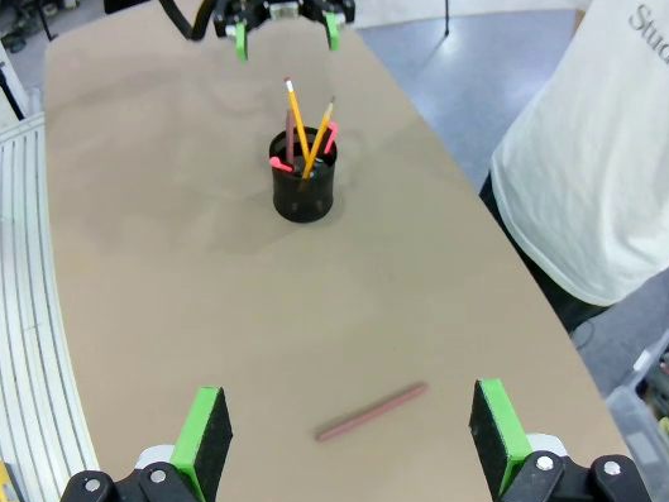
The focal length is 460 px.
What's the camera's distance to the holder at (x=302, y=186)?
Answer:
about 54.2 centimetres
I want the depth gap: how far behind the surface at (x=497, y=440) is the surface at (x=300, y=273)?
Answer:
about 46.0 centimetres
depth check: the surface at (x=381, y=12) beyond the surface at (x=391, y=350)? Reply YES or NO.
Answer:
YES
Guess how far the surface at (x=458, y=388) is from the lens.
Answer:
about 51.2 centimetres
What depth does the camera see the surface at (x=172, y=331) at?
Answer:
about 52.6 centimetres
